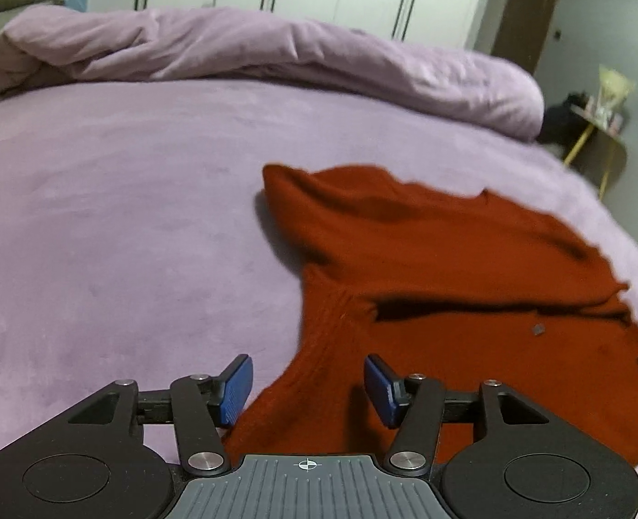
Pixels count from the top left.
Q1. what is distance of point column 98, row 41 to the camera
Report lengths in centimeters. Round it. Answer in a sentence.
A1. In camera coordinates, point column 98, row 41 has a depth of 55 cm.

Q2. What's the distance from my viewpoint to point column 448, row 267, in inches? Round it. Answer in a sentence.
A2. The distance from the camera to point column 448, row 267 is 10 in.

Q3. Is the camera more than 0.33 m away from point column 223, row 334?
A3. no

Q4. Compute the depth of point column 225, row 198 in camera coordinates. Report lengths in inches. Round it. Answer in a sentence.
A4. The range from the camera to point column 225, row 198 is 12 in.

